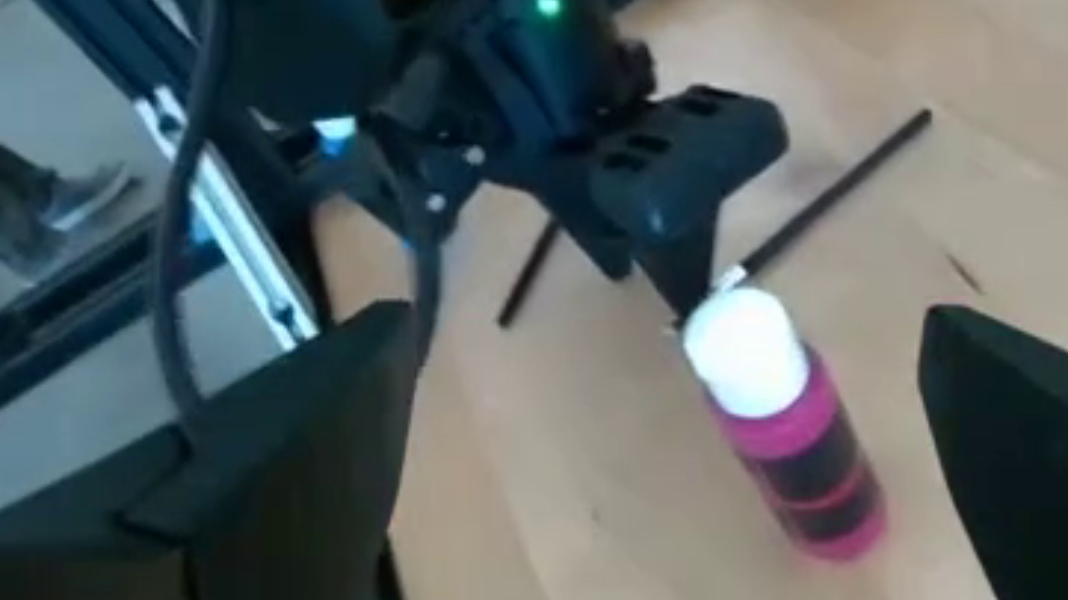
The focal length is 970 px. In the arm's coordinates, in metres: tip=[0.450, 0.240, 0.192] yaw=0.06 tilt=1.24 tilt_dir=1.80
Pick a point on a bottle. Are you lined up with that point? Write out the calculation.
Bottle: at (785, 409)
Where the gripper would land if lowered vertically: below the picture
Offset right in the picture ≈ -0.018 m
Offset up in the picture ≈ 0.074 m
Picture right, in the arm's axes = (cos(yaw), sin(yaw)) = (cos(0.06), sin(0.06)) = (0.998, 0.060)
Picture up, in the arm's axes = (-sin(yaw), cos(yaw)) = (-0.060, 0.998)
Move = offset right × picture right + offset up × picture up = -0.018 × (0.998, 0.060) + 0.074 × (-0.060, 0.998) = (-0.022, 0.073) m
New position = tip + move = (0.450, 0.240) + (-0.022, 0.073) = (0.428, 0.313) m
Distance to move = √((-0.022)² + 0.073²) = 0.076 m
Lined up (within 0.02 m)? 0.076 ≥ 0.02, so no
